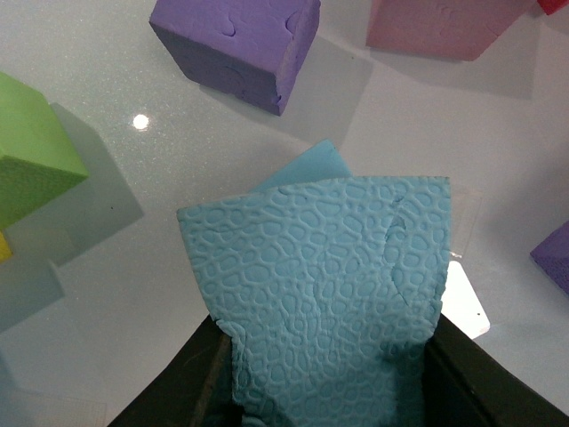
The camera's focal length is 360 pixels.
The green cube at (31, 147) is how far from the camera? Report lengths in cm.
Around 16cm
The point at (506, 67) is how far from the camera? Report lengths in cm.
Around 20cm
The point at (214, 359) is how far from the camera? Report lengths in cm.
Around 7cm
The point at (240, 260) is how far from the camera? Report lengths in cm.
Around 7cm
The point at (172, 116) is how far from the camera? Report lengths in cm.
Around 21cm
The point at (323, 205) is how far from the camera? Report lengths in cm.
Around 7cm
